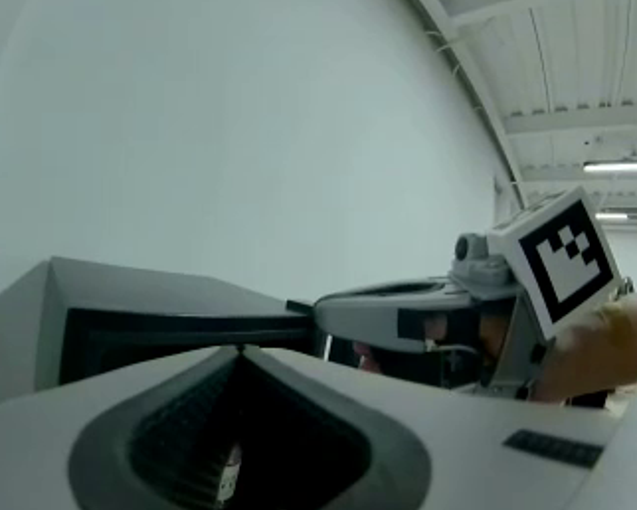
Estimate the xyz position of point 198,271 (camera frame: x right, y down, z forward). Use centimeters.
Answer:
(-27.8, 4.6, 67.0)

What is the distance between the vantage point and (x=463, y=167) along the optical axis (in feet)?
7.689

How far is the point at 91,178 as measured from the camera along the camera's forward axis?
44.6 centimetres

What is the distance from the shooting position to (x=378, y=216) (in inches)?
50.75

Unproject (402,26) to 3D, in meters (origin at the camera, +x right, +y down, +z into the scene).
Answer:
(0.560, -1.270, 1.457)

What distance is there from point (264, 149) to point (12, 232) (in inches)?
24.87

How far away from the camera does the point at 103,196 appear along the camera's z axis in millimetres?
471

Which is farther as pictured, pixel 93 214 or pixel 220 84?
pixel 220 84

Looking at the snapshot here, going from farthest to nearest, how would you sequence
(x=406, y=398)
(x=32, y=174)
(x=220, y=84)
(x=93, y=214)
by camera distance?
(x=220, y=84) > (x=93, y=214) > (x=32, y=174) > (x=406, y=398)

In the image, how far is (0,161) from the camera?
1.003 feet

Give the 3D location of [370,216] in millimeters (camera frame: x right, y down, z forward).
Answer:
(215, -153, 1240)

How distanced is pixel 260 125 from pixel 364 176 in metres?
0.549

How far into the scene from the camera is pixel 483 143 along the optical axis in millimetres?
2980

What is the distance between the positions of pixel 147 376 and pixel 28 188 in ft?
1.803

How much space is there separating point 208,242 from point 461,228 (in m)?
2.179

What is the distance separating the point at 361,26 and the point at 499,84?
2.164m

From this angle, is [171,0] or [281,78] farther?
[281,78]

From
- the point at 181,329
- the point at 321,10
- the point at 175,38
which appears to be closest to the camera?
the point at 181,329

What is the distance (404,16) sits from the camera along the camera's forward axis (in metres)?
1.495

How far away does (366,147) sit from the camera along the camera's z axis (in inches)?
46.32

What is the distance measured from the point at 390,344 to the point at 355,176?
993 millimetres

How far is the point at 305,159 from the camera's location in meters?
0.906

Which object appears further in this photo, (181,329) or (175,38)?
(175,38)
